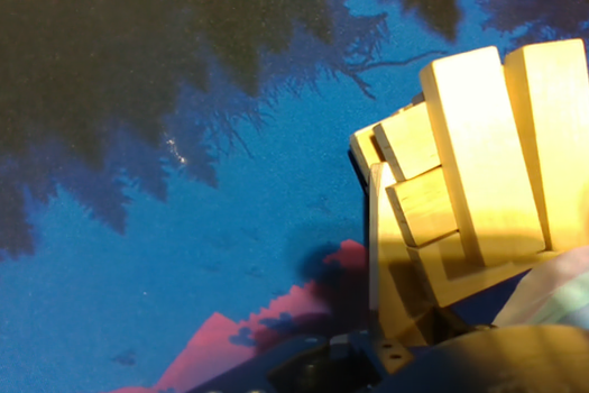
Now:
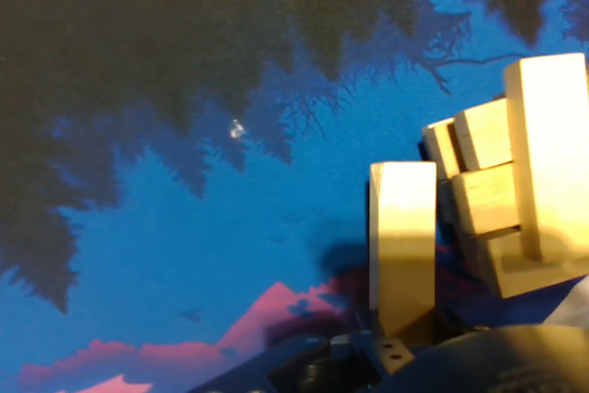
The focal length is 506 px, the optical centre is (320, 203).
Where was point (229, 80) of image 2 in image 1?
[141, 105]
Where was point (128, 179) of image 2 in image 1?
[41, 221]
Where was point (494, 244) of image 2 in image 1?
[426, 253]
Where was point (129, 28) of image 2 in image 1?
[25, 61]
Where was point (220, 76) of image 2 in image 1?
[130, 103]
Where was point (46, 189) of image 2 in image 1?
out of view
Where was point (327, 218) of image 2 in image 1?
[261, 239]
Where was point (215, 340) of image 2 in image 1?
[155, 383]
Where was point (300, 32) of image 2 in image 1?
[211, 48]
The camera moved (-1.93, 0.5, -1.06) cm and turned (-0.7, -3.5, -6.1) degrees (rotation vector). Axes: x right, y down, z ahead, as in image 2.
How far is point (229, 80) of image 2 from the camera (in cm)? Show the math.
Match in image 1: (141, 105)
Lens distortion: small
Corrected for the turn = (141, 105) rotated by (0.7, 3.5, 6.1) degrees = (186, 84)
Disparity in x = 186 - 229 = -43 px
Pixels from centre = 186 - 320 = -134 px
Depth = (focal length × move right - pixels from centre × move ahead) / disparity = (506 × (-1.93) - (-134) × (-1.06)) / (-43) = (-976.58 - 142.04) / (-43) = -1118.62 / (-43) = 26.0 cm
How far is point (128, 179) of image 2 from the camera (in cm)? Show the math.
Match in image 1: (41, 221)
Lens distortion: small
Corrected for the turn = (41, 221) rotated by (0.7, 3.5, 6.1) degrees = (80, 187)
Disparity in x = 80 - 128 = -48 px
Pixels from centre = 80 - 320 = -240 px
Depth = (focal length × move right - pixels from centre × move ahead) / disparity = (506 × (-1.93) - (-240) × (-1.06)) / (-48) = (-976.58 - 254.4) / (-48) = -1230.98 / (-48) = 25.6 cm
